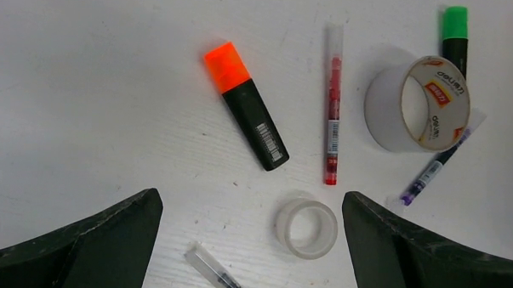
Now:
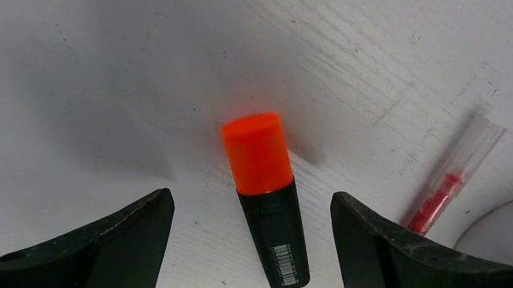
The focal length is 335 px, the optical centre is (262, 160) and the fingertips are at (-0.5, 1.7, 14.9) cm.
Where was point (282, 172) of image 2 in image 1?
[242, 71]
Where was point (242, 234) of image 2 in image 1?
[235, 132]
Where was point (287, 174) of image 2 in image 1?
[245, 72]
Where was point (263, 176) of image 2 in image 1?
[233, 74]
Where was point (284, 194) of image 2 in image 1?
[248, 85]
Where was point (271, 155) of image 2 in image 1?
[233, 63]
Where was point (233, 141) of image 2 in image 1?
[211, 61]
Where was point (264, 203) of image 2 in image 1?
[239, 93]
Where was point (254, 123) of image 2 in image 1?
[219, 50]
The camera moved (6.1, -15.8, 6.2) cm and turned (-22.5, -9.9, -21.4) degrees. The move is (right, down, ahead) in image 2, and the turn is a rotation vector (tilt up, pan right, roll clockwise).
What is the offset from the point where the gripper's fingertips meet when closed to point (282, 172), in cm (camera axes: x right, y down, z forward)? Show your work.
Same point in image 1: (242, 71)
Lens distortion: small
With the camera's turn undone = (242, 71) rotated by (22.5, 9.9, 21.4) degrees = (372, -85)
Parallax in y = -85 - 172 = -257 px
Pixels from centre = -85 - 160 = -245 px
Depth = (focal length * move down - pixels from centre * move ahead) / parallax = (335 * (-15.8) - (-245) * 6.2) / (-257) = (-5293 - (-1519)) / (-257) = -3774 / (-257) = 14.7 cm
Right of the camera = (x - centre x) * depth / focal length = (282 - 262) * 14.7 / 335 = 0.9 cm
Down from the camera = (y - centre y) * depth / focal length = (172 - 160) * 14.7 / 335 = 0.5 cm
From the fingertips = (right, down, depth) - fingertips = (0.9, 0.5, 14.7) - (-0.5, 1.7, 14.9) = (1.4, -1.2, -0.2) cm
Between the fingers? maybe
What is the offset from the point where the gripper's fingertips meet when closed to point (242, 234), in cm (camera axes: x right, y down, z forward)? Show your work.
Same point in image 1: (235, 132)
Lens distortion: small
With the camera's turn undone = (235, 132) rotated by (22.5, 9.9, 21.4) degrees = (333, -8)
Parallax in y = -8 - 234 = -242 px
Pixels from centre = -8 - 160 = -168 px
Depth = (focal length * move down - pixels from centre * move ahead) / parallax = (335 * (-15.8) - (-168) * 6.2) / (-242) = (-5293 - (-1041.6)) / (-242) = -4251.4 / (-242) = 17.6 cm
Right of the camera = (x - centre x) * depth / focal length = (242 - 262) * 17.6 / 335 = -1.1 cm
Down from the camera = (y - centre y) * depth / focal length = (234 - 160) * 17.6 / 335 = 3.9 cm
From the fingertips = (right, down, depth) - fingertips = (-1.1, 3.9, 17.6) - (-0.5, 1.7, 14.9) = (-0.6, 2.2, 2.7) cm
Between the fingers? no
